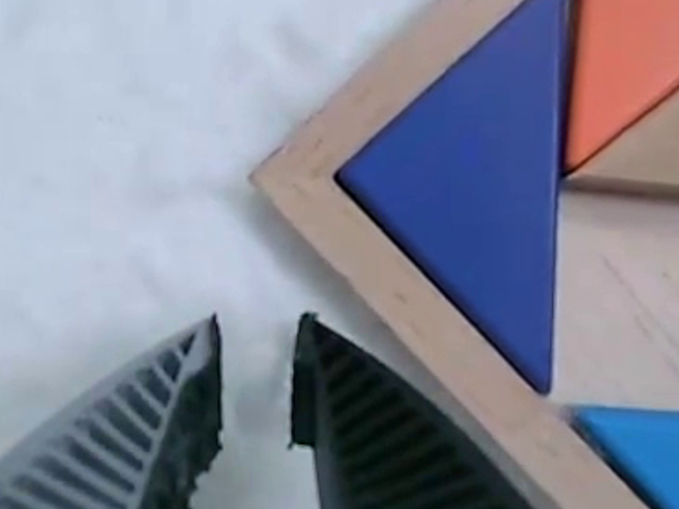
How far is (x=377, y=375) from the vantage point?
0.374 feet

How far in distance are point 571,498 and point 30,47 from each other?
0.380 ft

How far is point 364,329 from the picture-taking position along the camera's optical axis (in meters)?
0.14

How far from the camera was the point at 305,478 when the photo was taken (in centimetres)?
14.0

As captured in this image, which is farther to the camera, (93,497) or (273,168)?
(273,168)

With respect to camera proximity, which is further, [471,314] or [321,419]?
[471,314]

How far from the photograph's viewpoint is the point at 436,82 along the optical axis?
13.2 cm

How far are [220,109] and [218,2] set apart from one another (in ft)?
0.06

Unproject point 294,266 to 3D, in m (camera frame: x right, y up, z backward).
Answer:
(-0.008, -0.002, -0.140)

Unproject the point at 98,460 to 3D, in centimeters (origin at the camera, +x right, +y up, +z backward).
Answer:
(-2.8, -2.4, -9.7)

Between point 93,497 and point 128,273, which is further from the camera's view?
point 128,273

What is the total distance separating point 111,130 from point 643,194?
3.47 inches

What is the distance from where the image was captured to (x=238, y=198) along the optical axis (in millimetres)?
140

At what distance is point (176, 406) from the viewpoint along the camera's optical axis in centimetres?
10.8

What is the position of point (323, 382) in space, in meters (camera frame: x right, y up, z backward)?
(-0.002, -0.017, -0.113)

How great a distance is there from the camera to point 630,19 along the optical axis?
130 mm

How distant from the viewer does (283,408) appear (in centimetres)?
14.0

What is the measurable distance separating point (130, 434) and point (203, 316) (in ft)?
0.13

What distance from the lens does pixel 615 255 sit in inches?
5.44

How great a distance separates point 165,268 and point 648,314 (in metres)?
0.08
